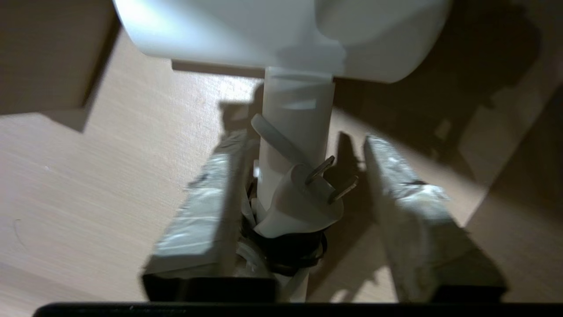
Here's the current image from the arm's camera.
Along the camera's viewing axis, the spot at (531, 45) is 161 mm out.
